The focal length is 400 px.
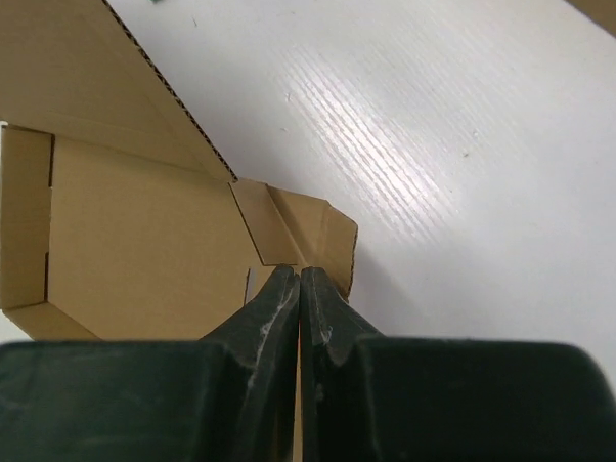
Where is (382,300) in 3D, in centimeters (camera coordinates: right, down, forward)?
(4.5, 4.2, 24.5)

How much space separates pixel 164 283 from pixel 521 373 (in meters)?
0.224

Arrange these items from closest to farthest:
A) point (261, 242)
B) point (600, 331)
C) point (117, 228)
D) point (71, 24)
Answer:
point (71, 24), point (261, 242), point (600, 331), point (117, 228)

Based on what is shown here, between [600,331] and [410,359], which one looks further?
[600,331]

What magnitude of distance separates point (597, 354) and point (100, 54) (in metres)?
0.267

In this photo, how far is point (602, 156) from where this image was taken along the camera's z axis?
22.0cm

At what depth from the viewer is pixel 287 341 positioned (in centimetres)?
8.1

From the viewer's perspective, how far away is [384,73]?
25.1 centimetres

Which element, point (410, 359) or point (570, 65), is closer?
point (410, 359)

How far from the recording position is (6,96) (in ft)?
0.673

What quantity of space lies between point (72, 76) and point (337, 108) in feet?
0.516

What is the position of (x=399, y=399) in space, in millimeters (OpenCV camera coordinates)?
(7, 13, 31)

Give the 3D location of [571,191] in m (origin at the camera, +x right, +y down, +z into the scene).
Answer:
(0.148, -0.022, 0.223)

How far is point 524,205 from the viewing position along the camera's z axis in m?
0.228

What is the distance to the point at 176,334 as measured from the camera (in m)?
0.230

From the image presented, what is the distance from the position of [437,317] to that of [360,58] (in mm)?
167

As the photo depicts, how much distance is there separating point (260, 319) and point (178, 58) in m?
0.258

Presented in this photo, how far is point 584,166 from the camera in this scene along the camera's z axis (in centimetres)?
22.2

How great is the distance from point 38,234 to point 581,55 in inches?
14.43

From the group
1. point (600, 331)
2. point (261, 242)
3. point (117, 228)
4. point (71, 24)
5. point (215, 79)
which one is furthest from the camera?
point (215, 79)

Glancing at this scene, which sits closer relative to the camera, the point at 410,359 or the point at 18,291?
the point at 410,359

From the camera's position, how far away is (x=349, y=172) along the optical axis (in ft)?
0.831

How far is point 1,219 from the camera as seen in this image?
264 mm
